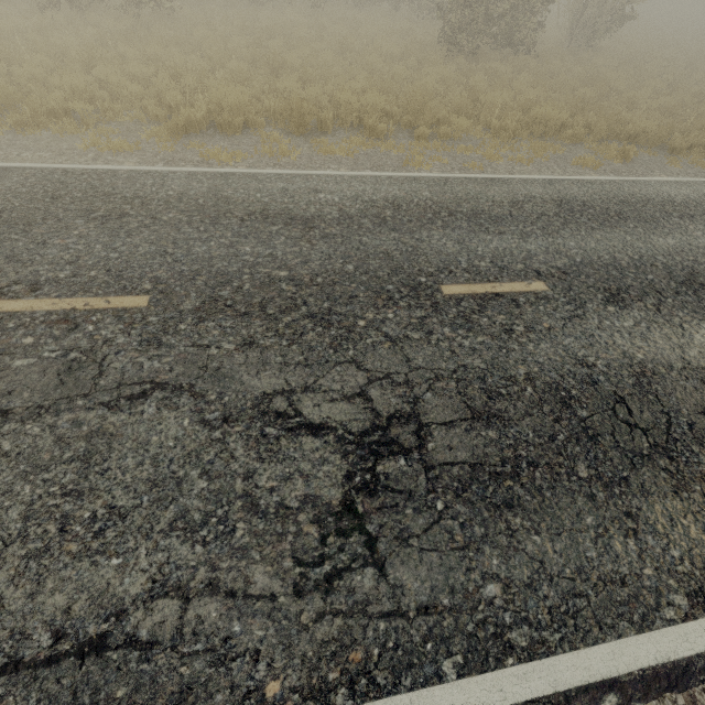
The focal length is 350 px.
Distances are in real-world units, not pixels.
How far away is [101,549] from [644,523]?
4.20m

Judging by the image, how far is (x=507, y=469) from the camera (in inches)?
122

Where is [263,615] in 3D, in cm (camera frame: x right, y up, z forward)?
(-58, -173, 232)

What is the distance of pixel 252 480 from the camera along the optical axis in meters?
2.82

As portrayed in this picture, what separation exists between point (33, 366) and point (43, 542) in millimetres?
1661

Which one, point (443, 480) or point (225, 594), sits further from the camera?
point (443, 480)

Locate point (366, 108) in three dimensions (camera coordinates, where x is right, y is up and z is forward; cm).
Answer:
(35, 615, 888)

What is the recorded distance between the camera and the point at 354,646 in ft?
7.47

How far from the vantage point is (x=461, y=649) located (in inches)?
91.4

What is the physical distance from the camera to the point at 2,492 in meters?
2.59

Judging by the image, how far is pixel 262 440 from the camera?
304cm

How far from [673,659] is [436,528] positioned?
1.74m

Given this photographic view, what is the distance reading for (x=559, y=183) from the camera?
7336 millimetres

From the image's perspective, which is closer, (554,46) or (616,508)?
(616,508)

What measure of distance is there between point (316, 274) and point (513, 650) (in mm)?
3976

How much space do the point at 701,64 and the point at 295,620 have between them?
98.4ft

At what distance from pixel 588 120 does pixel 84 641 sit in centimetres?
1446

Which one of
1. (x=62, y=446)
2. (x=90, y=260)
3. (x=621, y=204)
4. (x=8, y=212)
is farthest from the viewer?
(x=621, y=204)

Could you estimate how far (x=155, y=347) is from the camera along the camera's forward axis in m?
3.53

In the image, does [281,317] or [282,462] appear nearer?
[282,462]

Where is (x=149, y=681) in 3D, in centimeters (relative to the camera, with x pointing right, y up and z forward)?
(-120, -194, 208)

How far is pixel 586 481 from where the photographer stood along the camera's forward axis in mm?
3104

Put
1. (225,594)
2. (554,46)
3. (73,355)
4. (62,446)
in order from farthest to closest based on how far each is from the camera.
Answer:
(554,46) → (73,355) → (62,446) → (225,594)
